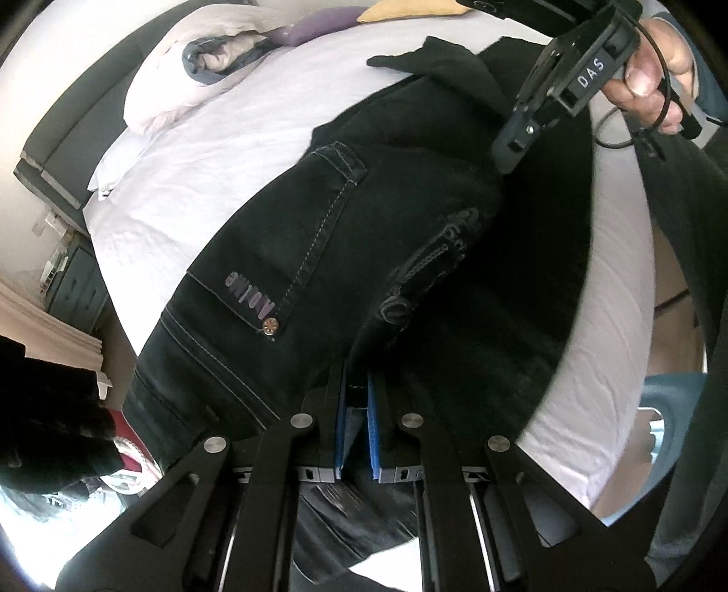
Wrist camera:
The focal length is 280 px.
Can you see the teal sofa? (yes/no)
No.

the depth at the point at (x=295, y=65)? Tell me briefly.
Looks like 0.654 metres.

Quick check: how far is the point at (x=230, y=103) from the point at (x=542, y=398)? Tell me briefly.
Estimated: 0.957 metres.

Check which of the white bed sheet @ (x=218, y=150) and the point at (x=305, y=425) is farther from the camera. Answer in a sentence.
The more distant is the white bed sheet @ (x=218, y=150).

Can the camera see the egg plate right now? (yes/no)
No.

